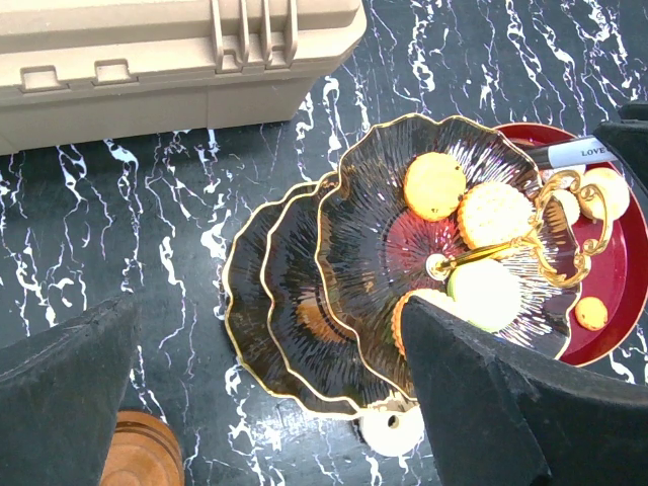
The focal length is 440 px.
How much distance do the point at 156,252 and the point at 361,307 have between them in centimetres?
30.0

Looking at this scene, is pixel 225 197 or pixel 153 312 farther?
pixel 225 197

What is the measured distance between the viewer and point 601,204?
564 millimetres

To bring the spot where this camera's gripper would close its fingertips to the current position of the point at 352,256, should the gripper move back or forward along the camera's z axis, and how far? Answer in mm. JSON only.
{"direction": "forward", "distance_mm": 92}

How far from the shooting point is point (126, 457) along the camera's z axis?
0.39 meters

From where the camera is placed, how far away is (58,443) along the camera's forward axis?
88mm

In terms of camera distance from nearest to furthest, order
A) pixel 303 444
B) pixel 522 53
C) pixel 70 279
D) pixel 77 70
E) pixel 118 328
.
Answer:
pixel 118 328 < pixel 77 70 < pixel 70 279 < pixel 303 444 < pixel 522 53

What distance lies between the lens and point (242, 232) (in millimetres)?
454

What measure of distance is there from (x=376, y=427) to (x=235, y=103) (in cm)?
36.2

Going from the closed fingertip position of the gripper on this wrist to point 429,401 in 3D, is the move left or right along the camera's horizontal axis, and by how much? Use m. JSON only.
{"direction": "right", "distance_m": 0.048}

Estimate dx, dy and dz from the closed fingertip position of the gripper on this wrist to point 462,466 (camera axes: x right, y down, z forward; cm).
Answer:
(5.1, 3.3, -4.3)

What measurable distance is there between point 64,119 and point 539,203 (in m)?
0.39

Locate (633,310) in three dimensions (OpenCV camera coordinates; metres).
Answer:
(0.379, 0.083, 0.579)

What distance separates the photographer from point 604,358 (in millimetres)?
581

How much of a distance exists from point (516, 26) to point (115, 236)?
0.60 meters

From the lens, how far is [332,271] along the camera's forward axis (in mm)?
231

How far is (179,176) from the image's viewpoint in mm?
478

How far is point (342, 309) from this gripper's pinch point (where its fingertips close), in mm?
87

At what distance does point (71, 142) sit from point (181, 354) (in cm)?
25.6

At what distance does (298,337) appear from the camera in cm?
32.6

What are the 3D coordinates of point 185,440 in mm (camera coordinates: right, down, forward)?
(-142, 204, 434)

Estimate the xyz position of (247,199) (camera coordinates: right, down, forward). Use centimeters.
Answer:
(-8.8, -4.9, 49.5)

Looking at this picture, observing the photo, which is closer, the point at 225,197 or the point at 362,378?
the point at 362,378

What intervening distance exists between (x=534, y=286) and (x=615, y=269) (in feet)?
1.34

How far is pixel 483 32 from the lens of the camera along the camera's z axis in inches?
24.51

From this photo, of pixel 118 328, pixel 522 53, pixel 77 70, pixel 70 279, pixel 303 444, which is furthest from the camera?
pixel 522 53

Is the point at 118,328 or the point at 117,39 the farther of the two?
the point at 117,39
